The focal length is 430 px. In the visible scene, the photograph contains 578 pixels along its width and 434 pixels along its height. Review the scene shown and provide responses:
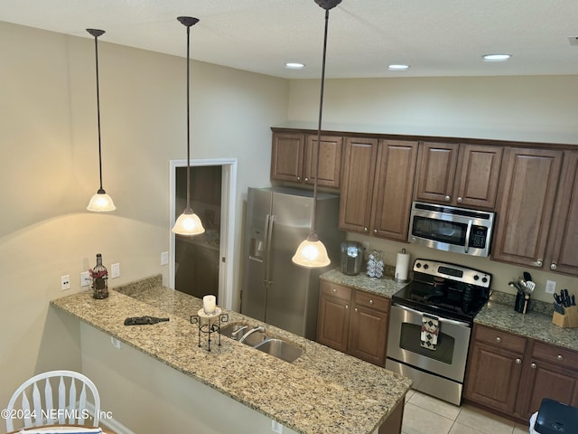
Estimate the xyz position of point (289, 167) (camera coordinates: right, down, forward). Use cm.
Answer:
(1, -55, 476)

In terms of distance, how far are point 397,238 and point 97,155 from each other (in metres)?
2.74

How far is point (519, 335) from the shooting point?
135 inches

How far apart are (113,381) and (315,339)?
2.11 meters

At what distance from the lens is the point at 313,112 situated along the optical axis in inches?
192

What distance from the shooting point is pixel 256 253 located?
4.57 m

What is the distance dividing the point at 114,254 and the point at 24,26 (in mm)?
1682

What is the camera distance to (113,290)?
3430 mm

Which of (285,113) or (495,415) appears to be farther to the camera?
(285,113)

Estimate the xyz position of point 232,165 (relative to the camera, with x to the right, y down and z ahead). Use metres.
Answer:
(-0.58, -0.52, 4.38)

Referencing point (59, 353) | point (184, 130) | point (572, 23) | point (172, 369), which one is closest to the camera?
point (572, 23)

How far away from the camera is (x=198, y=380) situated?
90.8 inches

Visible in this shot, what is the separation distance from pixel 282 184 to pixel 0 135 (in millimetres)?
2906

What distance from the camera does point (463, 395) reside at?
3.77 meters

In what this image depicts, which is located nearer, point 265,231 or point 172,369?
point 172,369

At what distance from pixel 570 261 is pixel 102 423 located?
12.5 ft

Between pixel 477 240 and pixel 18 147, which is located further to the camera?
pixel 477 240

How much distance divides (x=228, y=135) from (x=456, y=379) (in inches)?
121

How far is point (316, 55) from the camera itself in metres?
3.08

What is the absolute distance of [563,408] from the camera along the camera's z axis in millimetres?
2533

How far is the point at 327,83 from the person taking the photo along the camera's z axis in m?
4.75

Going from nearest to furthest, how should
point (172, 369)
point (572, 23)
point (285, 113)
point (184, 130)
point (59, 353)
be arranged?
point (572, 23) → point (172, 369) → point (59, 353) → point (184, 130) → point (285, 113)

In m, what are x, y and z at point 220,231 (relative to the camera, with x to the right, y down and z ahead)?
(-0.73, 0.16, 4.60)
